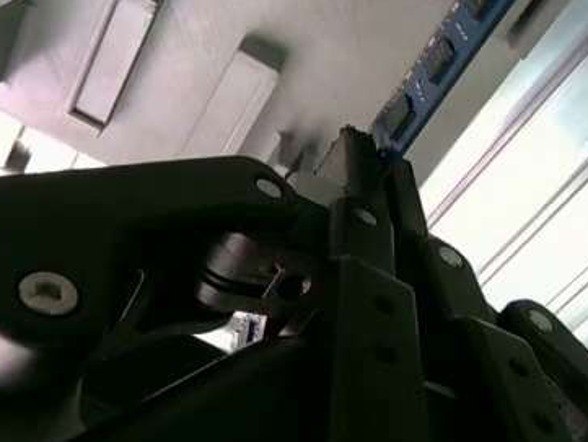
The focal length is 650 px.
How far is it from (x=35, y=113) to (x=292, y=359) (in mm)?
203

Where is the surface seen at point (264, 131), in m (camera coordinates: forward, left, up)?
(0.251, 0.011, 0.035)

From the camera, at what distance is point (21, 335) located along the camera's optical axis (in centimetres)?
7.0

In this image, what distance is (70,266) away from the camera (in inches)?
3.17

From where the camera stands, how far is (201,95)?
0.24 meters

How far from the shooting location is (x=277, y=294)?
114mm

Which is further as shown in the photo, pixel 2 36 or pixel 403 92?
pixel 2 36

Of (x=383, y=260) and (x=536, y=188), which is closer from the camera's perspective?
(x=383, y=260)

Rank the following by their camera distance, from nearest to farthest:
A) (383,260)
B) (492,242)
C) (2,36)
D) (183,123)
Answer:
(383,260)
(2,36)
(183,123)
(492,242)

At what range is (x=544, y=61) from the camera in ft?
0.77

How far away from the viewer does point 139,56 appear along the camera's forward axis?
0.783ft

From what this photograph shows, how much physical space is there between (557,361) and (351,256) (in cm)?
4.3

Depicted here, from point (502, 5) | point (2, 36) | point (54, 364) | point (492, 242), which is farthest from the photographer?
point (492, 242)

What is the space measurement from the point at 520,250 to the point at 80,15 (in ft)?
0.66

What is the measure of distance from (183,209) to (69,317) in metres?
0.03

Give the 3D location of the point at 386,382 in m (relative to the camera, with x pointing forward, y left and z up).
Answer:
(0.081, -0.012, -0.020)

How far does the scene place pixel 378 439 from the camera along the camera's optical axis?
0.07 meters

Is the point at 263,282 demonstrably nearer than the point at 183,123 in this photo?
Yes

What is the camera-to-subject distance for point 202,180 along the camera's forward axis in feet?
0.36

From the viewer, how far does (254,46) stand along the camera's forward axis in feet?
0.77

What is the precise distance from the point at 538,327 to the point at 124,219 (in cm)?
7.8

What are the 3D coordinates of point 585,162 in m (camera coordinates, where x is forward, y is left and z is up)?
(0.256, -0.118, 0.024)

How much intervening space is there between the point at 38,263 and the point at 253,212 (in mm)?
39
